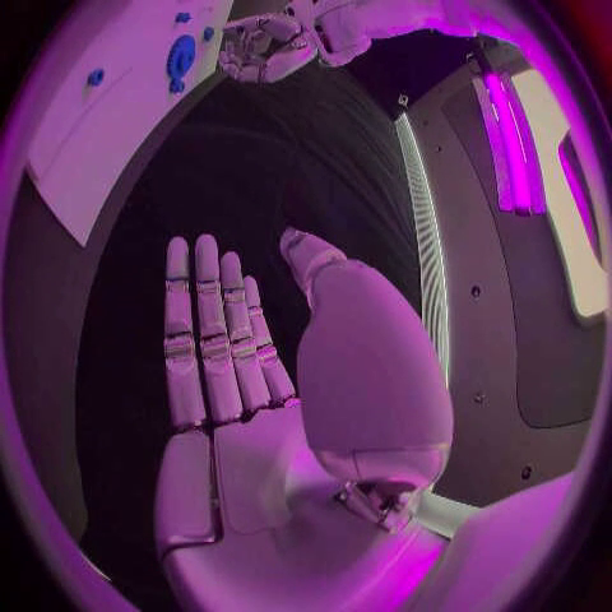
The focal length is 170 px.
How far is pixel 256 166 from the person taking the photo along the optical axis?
2.285ft

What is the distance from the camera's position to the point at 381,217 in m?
1.17

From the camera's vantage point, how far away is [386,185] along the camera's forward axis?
129.9cm

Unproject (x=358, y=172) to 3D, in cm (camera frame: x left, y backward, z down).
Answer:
(-42.7, -109.2, -78.5)

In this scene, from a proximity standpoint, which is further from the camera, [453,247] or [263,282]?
[453,247]

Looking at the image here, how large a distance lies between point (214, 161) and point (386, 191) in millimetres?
1344

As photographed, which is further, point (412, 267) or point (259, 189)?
point (412, 267)

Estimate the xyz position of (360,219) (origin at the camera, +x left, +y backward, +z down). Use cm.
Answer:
(-37.9, -101.9, -43.9)

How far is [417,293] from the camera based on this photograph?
4.348 feet

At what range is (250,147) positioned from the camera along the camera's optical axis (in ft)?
2.26

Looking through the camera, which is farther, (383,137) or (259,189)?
(383,137)

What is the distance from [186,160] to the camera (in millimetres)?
538

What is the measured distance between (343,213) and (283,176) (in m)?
0.39

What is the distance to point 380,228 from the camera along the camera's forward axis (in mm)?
1131

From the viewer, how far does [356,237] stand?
97.4cm

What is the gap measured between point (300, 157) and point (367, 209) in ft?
1.79

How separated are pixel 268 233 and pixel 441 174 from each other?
6.310ft

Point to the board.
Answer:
(102,128)
